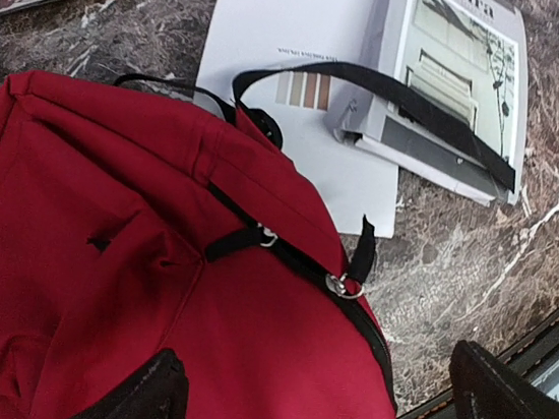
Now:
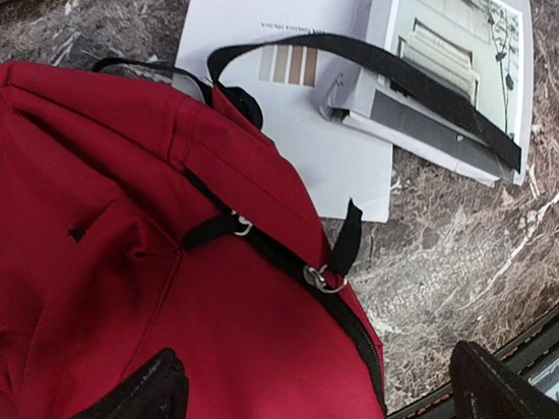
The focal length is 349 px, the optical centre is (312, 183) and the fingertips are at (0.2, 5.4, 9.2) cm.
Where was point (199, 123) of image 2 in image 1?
[226, 142]
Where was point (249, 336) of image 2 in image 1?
[270, 339]
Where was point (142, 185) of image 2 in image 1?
[166, 198]
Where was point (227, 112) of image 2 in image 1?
[249, 131]
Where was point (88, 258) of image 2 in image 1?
[112, 266]
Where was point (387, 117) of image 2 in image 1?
[396, 141]
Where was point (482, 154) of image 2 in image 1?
[479, 175]
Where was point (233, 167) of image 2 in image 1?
[259, 183]
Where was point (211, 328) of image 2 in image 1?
[232, 333]
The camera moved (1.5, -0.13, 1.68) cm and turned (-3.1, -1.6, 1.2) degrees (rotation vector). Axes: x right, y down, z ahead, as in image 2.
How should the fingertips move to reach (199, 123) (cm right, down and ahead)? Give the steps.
Same point in image 1: (226, 142)
Lens distortion: small
Without the rotation = (226, 142) rotated by (3.1, 1.6, -1.2) degrees = (235, 125)
Parallax in x = 235 − 199 = 36 px
Pixels from centre = 235 − 312 = -77 px
Depth = (focal length × move right − pixels from centre × move ahead) / parallax = (349 × 1.5 − (-77) × 1.68) / 36 = (523.5 − (-129.36)) / 36 = 652.86 / 36 = 18.1 cm
Right of the camera ≈ -6.1 cm
Down from the camera ≈ -3.2 cm
From the fingertips = (right, down, depth) − fingertips = (-6.1, -3.2, 18.1) − (0.2, 5.4, 9.2) = (-6.3, -8.6, 8.9) cm
Between the fingers? no
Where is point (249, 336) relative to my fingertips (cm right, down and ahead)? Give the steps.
Same point in image 1: (270, 339)
Lens distortion: noticeable, but triangulation still works here
Without the rotation = (270, 339) rotated by (3.1, 1.6, -1.2) degrees = (284, 317)
Parallax in x = 284 − 249 = 35 px
Pixels from centre = 284 − 312 = -28 px
Depth = (focal length × move right − pixels from centre × move ahead) / parallax = (349 × 1.5 − (-28) × 1.68) / 35 = (523.5 − (-47.04)) / 35 = 570.54 / 35 = 16.3 cm
Right of the camera ≈ -3.2 cm
Down from the camera ≈ 7.7 cm
From the fingertips = (right, down, depth) − fingertips = (-3.2, 7.7, 16.3) − (0.2, 5.4, 9.2) = (-3.4, 2.3, 7.1) cm
Between the fingers? no
